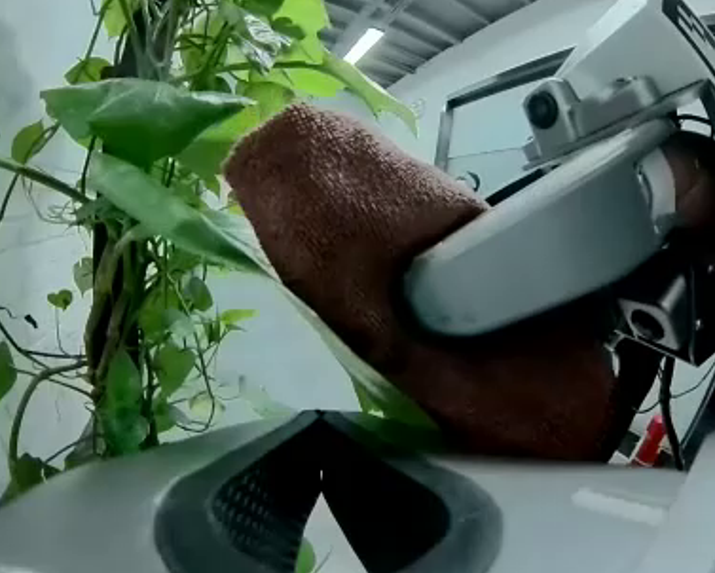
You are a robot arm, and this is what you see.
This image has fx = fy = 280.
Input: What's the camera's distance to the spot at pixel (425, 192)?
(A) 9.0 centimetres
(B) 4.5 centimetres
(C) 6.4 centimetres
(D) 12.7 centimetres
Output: (A) 9.0 centimetres
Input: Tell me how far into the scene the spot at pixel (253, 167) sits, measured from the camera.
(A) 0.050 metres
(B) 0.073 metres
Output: (B) 0.073 metres
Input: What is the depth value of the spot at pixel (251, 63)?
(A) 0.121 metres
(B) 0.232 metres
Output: (B) 0.232 metres
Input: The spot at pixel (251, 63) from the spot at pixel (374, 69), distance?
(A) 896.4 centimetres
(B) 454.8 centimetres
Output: (B) 454.8 centimetres
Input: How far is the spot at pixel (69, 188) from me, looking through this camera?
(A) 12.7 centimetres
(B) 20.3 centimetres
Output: (B) 20.3 centimetres
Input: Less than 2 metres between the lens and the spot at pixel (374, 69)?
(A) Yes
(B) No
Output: (B) No
